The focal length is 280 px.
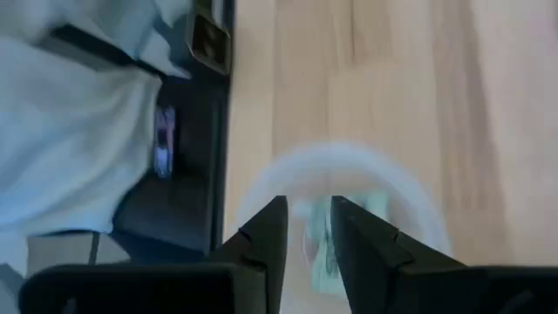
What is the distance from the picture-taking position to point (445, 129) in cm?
16.7

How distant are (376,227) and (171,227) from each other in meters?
0.23

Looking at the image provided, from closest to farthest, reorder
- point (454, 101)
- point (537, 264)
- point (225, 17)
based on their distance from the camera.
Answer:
point (537, 264) → point (454, 101) → point (225, 17)

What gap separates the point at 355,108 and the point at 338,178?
5.0 cm

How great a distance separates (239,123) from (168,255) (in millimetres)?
138

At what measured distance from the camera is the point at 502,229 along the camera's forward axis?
14.5 centimetres

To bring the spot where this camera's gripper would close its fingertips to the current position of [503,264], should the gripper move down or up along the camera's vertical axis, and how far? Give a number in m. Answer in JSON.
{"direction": "down", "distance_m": 0.035}

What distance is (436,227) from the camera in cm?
16.0

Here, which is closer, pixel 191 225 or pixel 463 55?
pixel 463 55

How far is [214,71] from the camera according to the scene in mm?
248

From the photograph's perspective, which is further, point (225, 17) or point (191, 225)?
point (225, 17)

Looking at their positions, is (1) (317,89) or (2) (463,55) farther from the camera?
(1) (317,89)

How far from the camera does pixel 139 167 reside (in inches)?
12.03

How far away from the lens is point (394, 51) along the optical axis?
192mm

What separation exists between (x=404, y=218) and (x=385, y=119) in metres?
0.06

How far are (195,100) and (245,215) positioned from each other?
0.426 feet

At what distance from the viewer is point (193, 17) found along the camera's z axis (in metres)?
0.24

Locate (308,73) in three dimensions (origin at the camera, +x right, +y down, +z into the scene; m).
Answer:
(0.022, -0.067, 0.224)

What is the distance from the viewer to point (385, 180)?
0.586ft

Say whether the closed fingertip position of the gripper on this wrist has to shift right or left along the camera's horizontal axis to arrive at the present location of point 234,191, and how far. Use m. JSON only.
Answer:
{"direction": "left", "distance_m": 0.048}

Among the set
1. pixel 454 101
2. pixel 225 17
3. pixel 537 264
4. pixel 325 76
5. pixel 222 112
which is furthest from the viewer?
pixel 225 17

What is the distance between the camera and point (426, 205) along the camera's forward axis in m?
0.16

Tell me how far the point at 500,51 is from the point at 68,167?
0.36 metres

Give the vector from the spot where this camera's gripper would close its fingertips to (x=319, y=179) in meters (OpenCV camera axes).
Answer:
(0.018, -0.004, 0.092)

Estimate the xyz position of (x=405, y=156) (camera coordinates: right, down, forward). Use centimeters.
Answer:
(7.9, -0.1, 17.6)

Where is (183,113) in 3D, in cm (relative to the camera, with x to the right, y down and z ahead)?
(-9.8, -4.6, 28.7)

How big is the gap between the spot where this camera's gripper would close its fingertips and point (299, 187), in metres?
0.10
